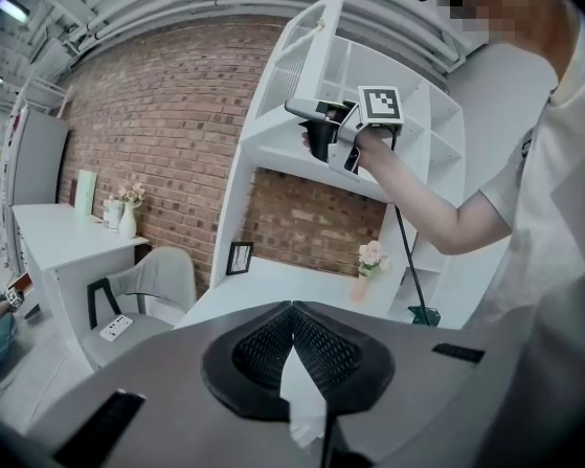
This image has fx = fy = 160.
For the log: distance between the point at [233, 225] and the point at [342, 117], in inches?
About 21.1in.
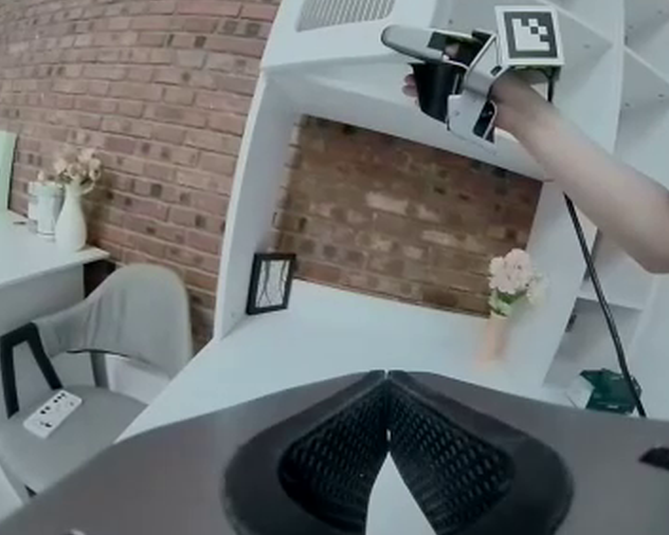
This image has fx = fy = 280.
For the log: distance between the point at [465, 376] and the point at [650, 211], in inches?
About 20.1in.
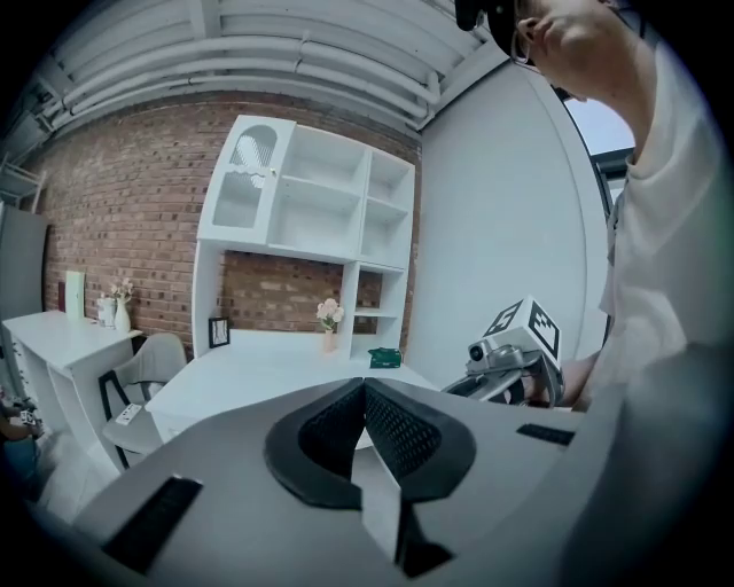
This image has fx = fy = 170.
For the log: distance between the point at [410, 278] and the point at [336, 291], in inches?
About 22.4in.
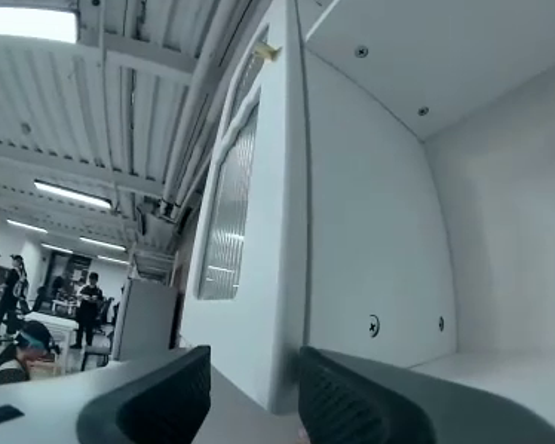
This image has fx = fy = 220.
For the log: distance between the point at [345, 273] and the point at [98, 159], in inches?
About 131.8in.
